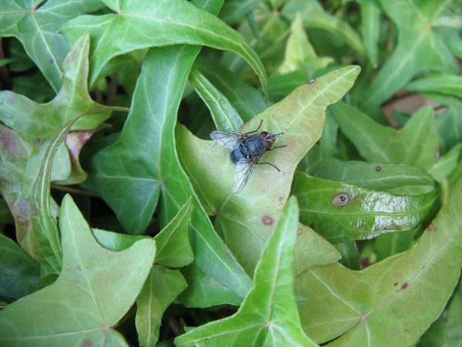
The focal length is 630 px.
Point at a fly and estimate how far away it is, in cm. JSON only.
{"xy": [246, 151], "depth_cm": 10.4}
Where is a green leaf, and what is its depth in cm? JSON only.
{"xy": [160, 166], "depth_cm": 10.7}
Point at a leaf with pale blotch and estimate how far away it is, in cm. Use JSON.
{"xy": [264, 180], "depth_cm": 10.0}
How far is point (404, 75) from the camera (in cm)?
14.1
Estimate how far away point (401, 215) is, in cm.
10.3
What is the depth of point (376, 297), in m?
0.103
